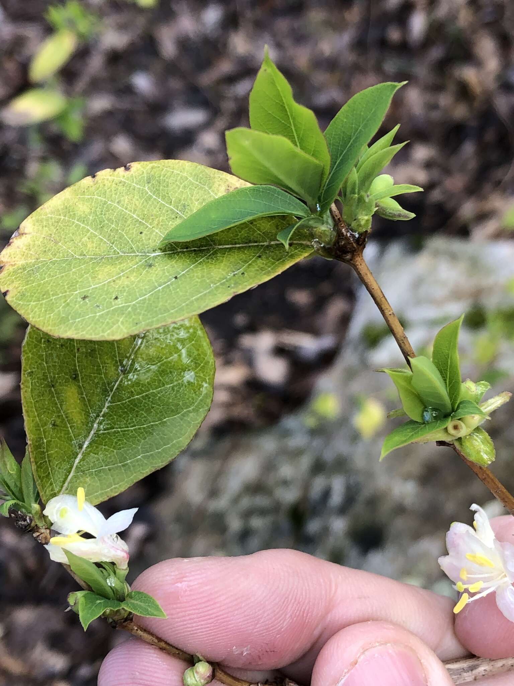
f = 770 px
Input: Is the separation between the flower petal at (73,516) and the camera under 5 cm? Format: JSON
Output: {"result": false}
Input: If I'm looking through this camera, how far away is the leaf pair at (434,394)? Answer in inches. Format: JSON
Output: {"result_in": 4.4}
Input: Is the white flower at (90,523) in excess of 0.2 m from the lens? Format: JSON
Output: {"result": false}
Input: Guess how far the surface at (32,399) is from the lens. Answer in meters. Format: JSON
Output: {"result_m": 0.127}
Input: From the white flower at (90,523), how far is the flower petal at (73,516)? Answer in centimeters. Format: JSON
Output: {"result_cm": 0.3}
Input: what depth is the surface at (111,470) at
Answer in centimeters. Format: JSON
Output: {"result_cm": 13.2}
